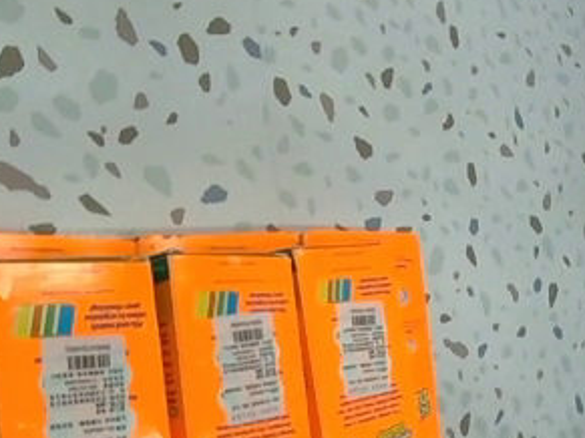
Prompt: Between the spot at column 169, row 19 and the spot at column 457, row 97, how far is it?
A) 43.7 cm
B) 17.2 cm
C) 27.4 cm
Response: C)

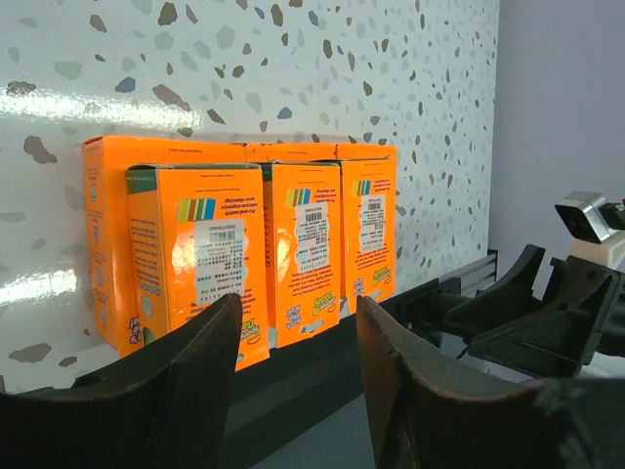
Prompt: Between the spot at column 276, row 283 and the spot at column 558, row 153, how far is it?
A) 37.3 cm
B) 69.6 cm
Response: B)

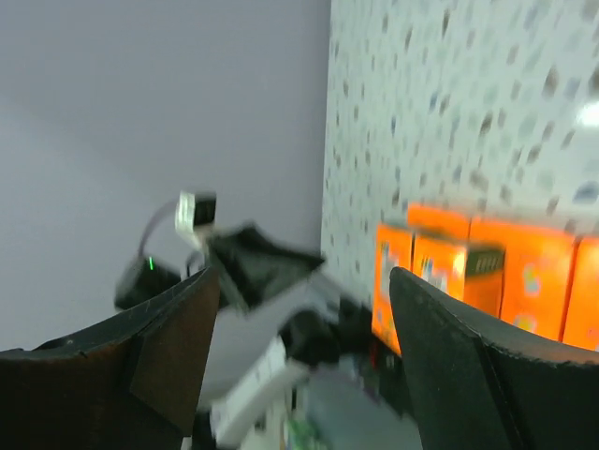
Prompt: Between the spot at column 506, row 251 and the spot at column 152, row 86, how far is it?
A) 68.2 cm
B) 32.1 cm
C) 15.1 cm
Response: A)

